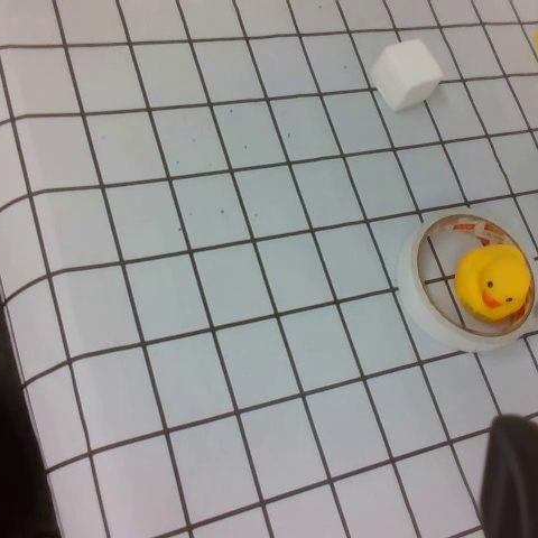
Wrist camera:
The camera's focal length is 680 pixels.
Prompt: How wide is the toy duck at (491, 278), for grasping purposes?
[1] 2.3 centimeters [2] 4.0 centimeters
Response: 2

